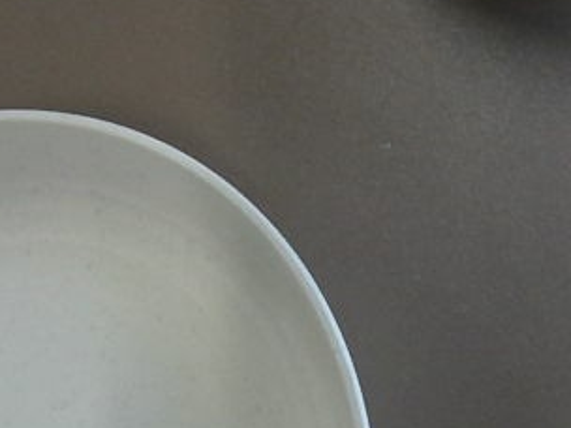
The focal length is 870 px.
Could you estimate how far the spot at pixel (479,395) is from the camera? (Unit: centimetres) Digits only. 20.4
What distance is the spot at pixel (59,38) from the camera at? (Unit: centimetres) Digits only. 26.4
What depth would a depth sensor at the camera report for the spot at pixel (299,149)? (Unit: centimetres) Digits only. 23.5
